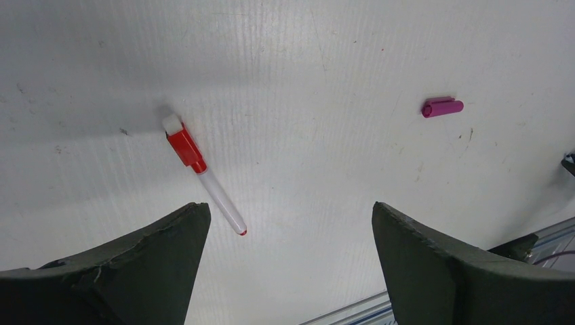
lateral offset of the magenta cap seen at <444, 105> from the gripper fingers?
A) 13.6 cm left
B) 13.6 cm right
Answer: B
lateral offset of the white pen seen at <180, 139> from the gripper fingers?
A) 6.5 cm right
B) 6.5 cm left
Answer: B
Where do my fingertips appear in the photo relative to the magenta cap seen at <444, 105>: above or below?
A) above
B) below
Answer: B
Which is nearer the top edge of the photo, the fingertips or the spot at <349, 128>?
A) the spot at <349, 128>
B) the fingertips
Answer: A
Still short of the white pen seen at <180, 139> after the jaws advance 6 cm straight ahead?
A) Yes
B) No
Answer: B
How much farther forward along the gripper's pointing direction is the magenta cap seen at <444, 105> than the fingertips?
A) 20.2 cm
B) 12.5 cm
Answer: B
